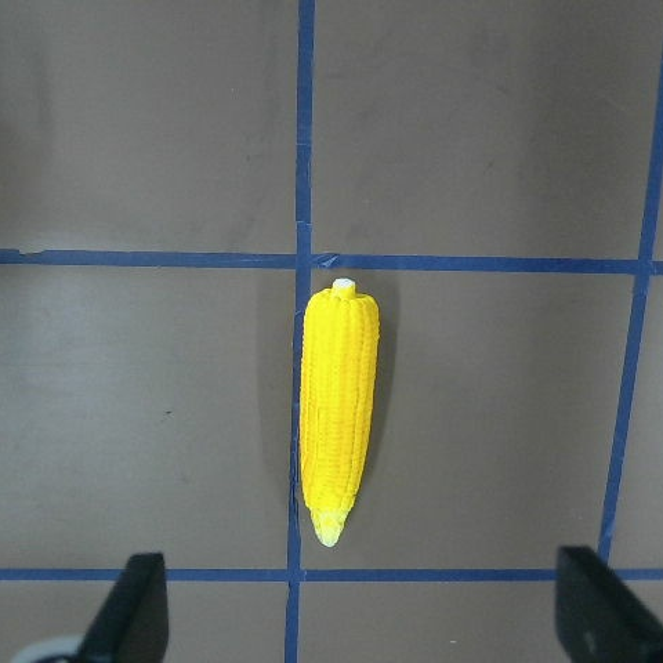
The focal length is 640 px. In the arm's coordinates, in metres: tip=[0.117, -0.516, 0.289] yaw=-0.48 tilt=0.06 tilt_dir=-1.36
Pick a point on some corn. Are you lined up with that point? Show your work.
Corn: at (341, 321)
Spot straight below the gripper: (315, 364)
Error right in the picture ≈ 0.017 m
Error up in the picture ≈ 0.029 m
Picture right, in the arm's axes = (cos(yaw), sin(yaw)) = (cos(-0.48), sin(-0.48)) = (0.887, -0.462)
Picture up, in the arm's axes = (-sin(yaw), cos(yaw)) = (0.462, 0.887)
Move = error right × picture right + error up × picture up = 0.017 × (0.887, -0.462) + 0.029 × (0.462, 0.887) = (0.028, 0.018) m
New position = tip + move = (0.117, -0.516) + (0.028, 0.018) = (0.145, -0.498) m
Distance to move = √(0.028² + 0.018²) = 0.033 m
Lined up (within 0.02 m)? 0.033 ≥ 0.02, so no
